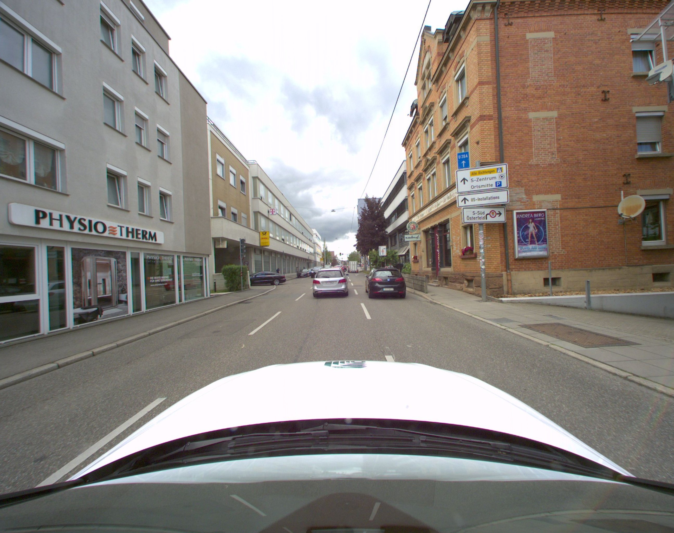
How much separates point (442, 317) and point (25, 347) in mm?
10012

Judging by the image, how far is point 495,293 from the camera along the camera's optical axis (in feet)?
32.5

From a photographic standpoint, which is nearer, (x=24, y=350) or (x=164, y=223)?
(x=24, y=350)

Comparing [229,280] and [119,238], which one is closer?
[119,238]

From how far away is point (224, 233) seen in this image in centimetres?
2001

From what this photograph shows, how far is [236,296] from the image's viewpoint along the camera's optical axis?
14941 millimetres

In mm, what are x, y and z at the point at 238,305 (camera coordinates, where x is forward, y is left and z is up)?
(12233, 4998, -1918)

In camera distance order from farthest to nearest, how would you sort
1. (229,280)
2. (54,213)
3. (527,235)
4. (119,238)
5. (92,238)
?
(229,280) → (527,235) → (119,238) → (92,238) → (54,213)

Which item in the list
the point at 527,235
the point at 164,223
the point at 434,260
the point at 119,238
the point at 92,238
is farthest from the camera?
the point at 434,260

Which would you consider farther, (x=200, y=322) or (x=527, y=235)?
(x=527, y=235)

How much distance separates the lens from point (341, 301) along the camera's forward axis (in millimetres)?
10965

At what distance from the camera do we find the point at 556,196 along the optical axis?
10.0 meters

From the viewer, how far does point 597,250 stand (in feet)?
32.8

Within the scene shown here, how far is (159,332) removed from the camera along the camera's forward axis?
23.4 ft

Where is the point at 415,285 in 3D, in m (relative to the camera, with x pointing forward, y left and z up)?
(14.15, -4.13, -1.16)

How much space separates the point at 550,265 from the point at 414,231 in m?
9.57

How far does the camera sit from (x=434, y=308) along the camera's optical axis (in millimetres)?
8738

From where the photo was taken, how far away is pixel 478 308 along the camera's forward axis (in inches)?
328

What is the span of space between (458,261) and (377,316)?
277 inches

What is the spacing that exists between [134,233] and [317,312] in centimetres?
754

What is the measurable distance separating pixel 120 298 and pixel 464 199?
13172 millimetres

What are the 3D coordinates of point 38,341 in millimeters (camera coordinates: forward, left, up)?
(5996, 7217, -1782)

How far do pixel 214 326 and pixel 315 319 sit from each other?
120 inches
